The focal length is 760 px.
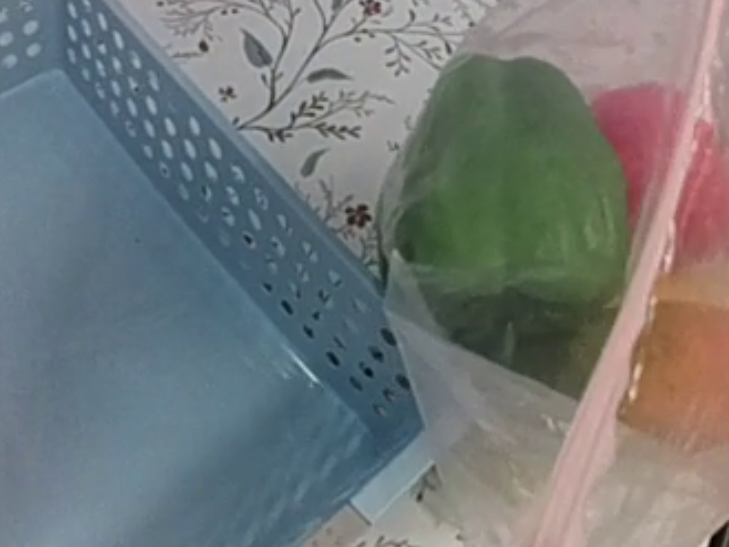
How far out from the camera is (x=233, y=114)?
15.75 inches

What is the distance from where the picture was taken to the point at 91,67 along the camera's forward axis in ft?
1.153

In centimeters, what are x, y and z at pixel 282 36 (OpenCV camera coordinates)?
(-5.1, -14.1, 43.6)

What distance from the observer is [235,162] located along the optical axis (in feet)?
0.977

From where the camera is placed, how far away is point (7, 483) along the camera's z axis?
0.926ft

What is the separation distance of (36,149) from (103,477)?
6.61 inches

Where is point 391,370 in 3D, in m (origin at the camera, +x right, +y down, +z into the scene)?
(0.010, 0.038, 0.295)

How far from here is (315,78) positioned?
0.426 m

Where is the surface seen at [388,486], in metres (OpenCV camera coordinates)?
(0.007, 0.069, 0.238)

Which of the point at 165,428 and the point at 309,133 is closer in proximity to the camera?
the point at 165,428

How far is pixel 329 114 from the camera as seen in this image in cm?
41.6

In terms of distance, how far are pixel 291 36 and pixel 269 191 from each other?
0.184 metres

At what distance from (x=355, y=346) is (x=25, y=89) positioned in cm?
23.0

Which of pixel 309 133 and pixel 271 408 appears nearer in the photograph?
pixel 271 408

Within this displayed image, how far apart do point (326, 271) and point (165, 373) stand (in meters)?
0.092

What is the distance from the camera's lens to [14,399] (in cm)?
30.0

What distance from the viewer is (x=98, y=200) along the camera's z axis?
1.159 ft

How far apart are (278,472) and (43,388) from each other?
107mm

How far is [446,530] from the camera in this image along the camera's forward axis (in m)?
0.318

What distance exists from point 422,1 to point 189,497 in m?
0.348
